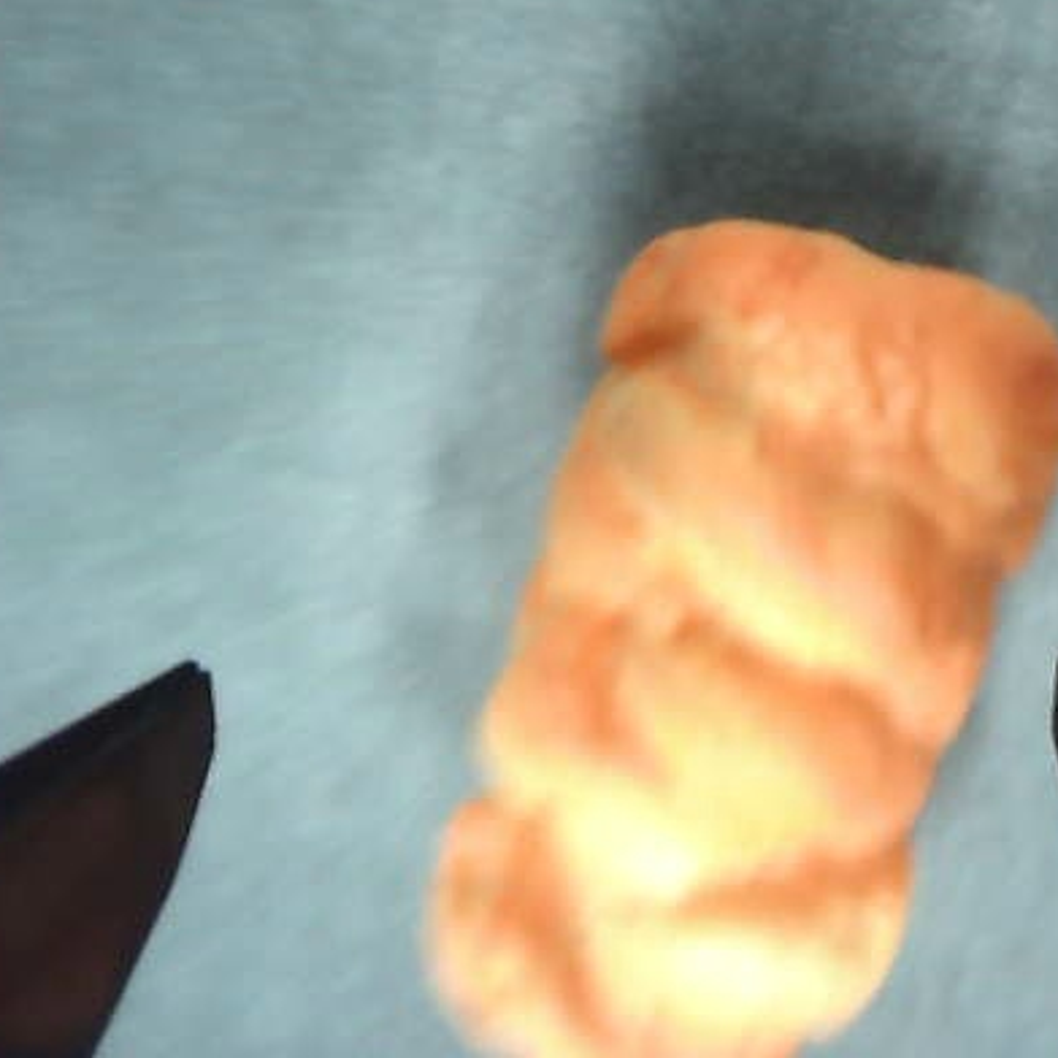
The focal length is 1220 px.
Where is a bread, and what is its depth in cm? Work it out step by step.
Pixel: (823, 437)
Endpoints: (524, 599), (953, 732)
Apparent size = √((953 - 524)² + (732 - 599)²) = 449 px
True size ≈ 5.0 cm
Distance from the camera = focal length × true size / apparent size = 1220 × 5.0 / 449 = 13.6 cm
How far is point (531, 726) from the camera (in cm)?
13.2
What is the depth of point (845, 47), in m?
0.164
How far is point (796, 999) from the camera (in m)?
0.121
